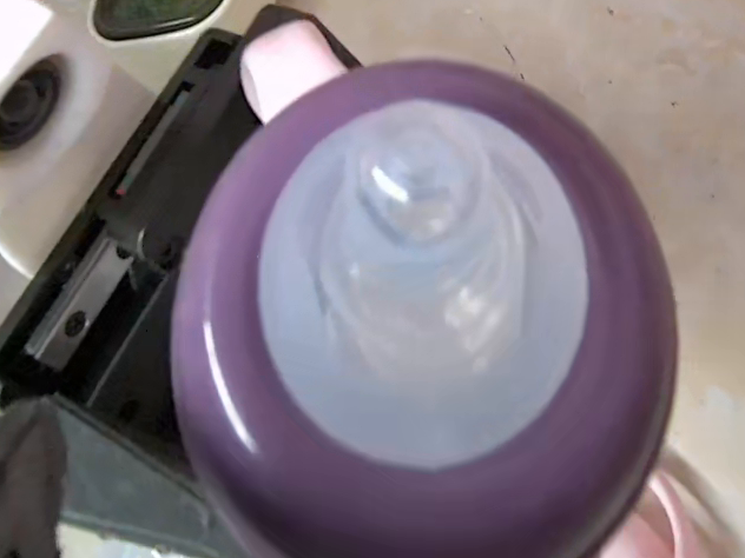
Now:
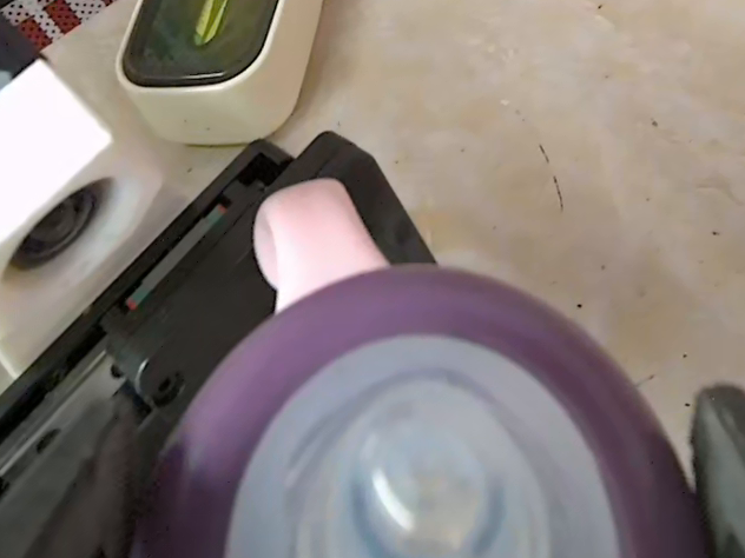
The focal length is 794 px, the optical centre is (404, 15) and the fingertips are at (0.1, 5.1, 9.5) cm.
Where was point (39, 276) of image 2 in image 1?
[19, 156]
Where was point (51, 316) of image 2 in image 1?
[46, 205]
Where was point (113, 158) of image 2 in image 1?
[61, 33]
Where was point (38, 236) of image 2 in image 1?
[8, 115]
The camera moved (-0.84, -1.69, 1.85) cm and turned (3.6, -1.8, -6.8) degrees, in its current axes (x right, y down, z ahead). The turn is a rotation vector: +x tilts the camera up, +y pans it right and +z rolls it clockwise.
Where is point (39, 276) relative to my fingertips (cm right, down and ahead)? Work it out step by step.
Match in image 1: (19, 156)
Lens distortion: small
Corrected for the turn = (19, 156) rotated by (-3.6, 1.8, 6.8) degrees = (28, 160)
Disparity in y = 160 - 276 = -116 px
Pixels from centre = 160 - 15 = 145 px
Depth = (focal length * move down - pixels from centre * move ahead) / disparity = (794 * (-1.69) - 145 * 1.85) / (-116) = (-1341.86 - 268.25) / (-116) = -1610.11 / (-116) = 13.9 cm
Right of the camera: about -6.4 cm
Down from the camera: about 4.3 cm
Offset = (right, down, depth) - fingertips = (-6.4, 4.3, 13.9) - (0.1, 5.1, 9.5) = (-6.5, -0.8, 4.4) cm
If I closed now, would that point be between the fingertips? no
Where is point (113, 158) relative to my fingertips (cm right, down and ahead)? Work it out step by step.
Match in image 1: (61, 33)
Lens distortion: small
Corrected for the turn = (61, 33) rotated by (-3.6, 1.8, 6.8) degrees = (87, 43)
Disparity in y = 43 - 158 = -115 px
Pixels from centre = 43 - 15 = 28 px
Depth = (focal length * move down - pixels from centre * move ahead) / disparity = (794 * (-1.69) - 28 * 1.85) / (-115) = (-1341.86 - 51.8) / (-115) = -1393.66 / (-115) = 12.1 cm
Right of the camera: about -4.4 cm
Down from the camera: about 2.0 cm
Offset = (right, down, depth) - fingertips = (-4.4, 2.0, 12.1) - (0.1, 5.1, 9.5) = (-4.5, -3.1, 2.6) cm
If I closed now, would that point be between the fingertips? no
